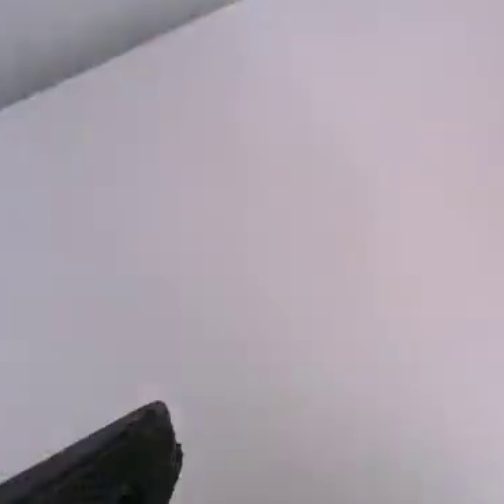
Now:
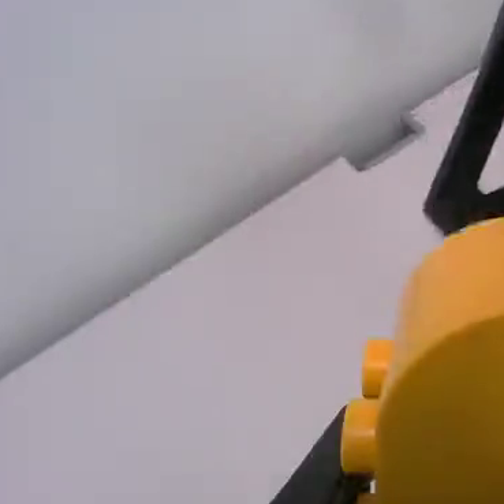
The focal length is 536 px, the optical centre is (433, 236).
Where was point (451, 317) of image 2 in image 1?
moved
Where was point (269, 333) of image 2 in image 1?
[230, 145]
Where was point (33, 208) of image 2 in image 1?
out of view
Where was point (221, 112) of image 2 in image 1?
out of view
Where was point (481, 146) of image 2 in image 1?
moved
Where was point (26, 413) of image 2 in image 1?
out of view
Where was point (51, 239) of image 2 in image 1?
out of view
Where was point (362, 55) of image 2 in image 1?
out of view
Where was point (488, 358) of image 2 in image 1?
moved
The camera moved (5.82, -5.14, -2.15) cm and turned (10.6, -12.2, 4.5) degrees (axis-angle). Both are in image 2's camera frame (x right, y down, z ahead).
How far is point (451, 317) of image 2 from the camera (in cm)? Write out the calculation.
Match in image 1: it moved, so can't triangulate
Estimated depth ≈ 5.9 cm
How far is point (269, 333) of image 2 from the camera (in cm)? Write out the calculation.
Match in image 1: (230, 145)
Lens distortion: small
Without the rotation = (230, 145) rotated by (-10.6, 12.2, -4.5) degrees = (352, 258)
Disparity in x = 352 − 269 = 83 px
Pixels from centre = 352 − 433 = -81 px
Depth = (focal length × move right − pixels from centre × move ahead) ÷ disparity = (536 × 5.82 − (-81) × (-2.15)) ÷ 83 = (3119.52 − 174.15) ÷ 83 = 2945.37 ÷ 83 = 35.5 cm
